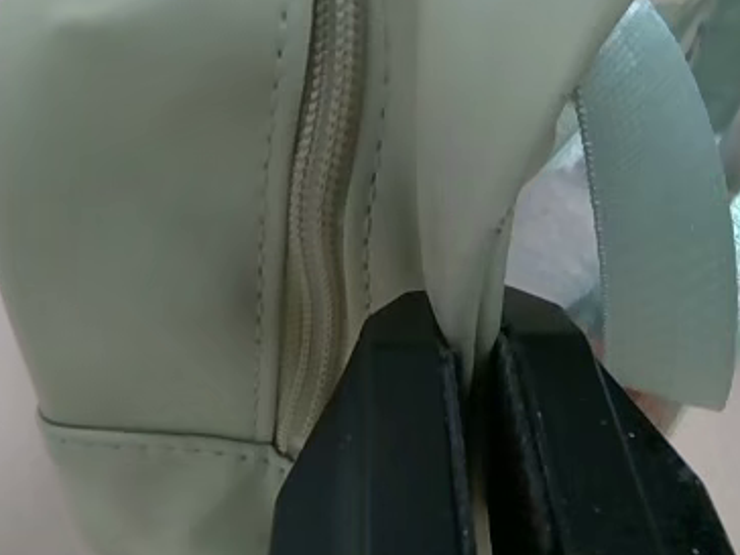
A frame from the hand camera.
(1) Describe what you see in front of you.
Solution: Your black gripper jaws are closed around a fold of smooth, pale grey-green material. It seems to belong to a stitched item, perhaps a bag or pouch, that fills much of the view. A grey-green ribbon-like strip hangs on the right, and the surface behind is pale pinkish.
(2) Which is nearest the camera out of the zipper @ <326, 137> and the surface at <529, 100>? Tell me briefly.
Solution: the surface at <529, 100>
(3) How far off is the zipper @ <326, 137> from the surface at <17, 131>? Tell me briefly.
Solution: Approximately 43mm.
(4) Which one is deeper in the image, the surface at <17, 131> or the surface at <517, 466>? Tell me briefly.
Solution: My answer is the surface at <17, 131>.
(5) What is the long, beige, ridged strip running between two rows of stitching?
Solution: A zipper.
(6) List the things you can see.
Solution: A pale grey-green stitched item with a beige zipper, a grey-green ribbon-like strip, your black gripper jaws and a pale pinkish surface.
